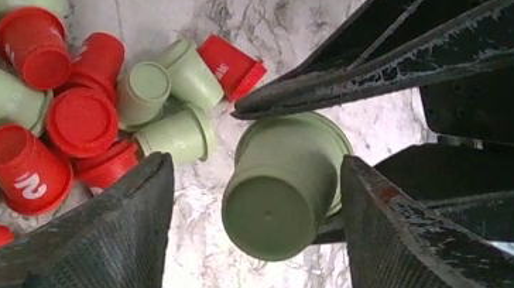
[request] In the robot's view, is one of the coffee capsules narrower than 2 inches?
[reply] Yes
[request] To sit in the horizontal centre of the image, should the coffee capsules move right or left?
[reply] right
